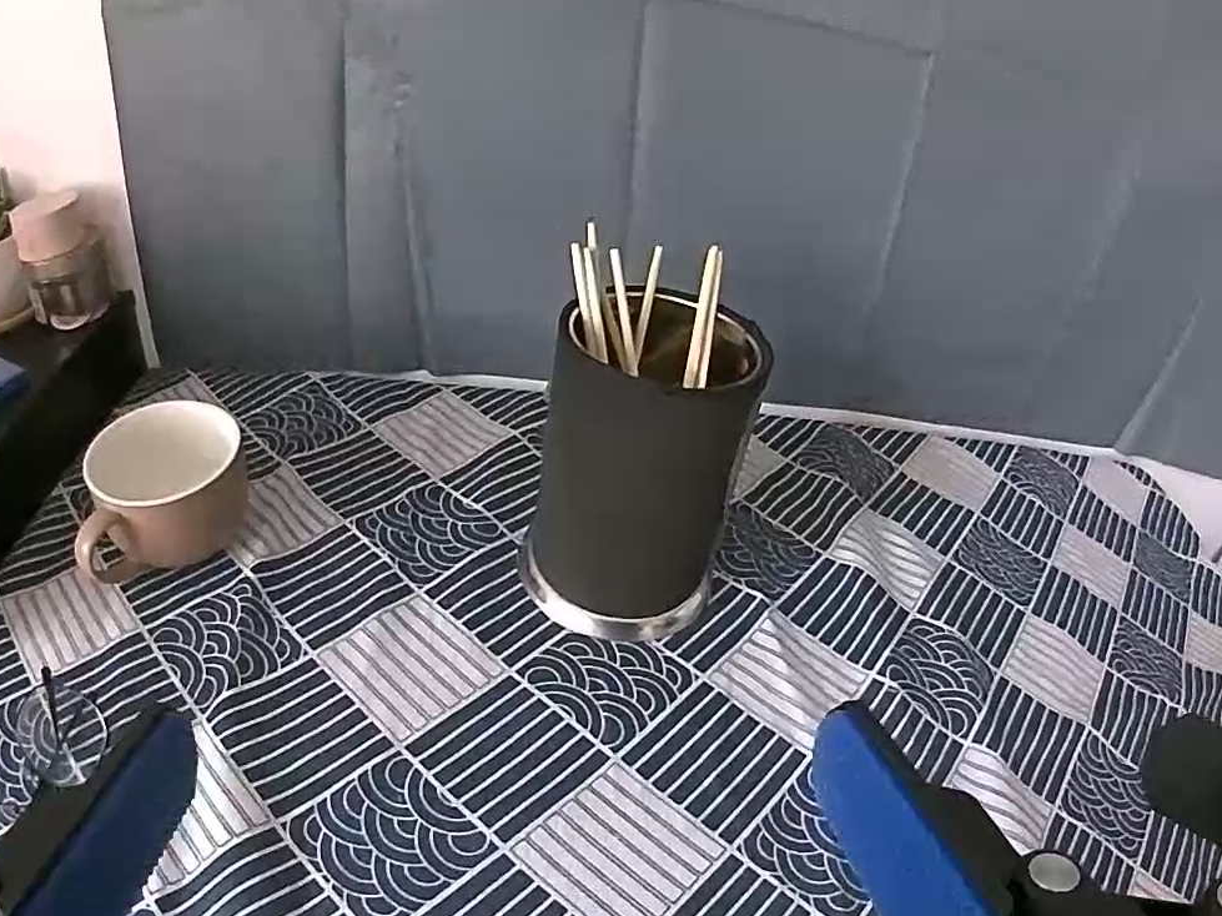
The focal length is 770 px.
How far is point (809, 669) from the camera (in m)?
0.410
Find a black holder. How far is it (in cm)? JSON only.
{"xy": [648, 481], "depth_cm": 36.0}
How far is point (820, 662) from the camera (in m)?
0.417
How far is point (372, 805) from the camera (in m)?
0.337
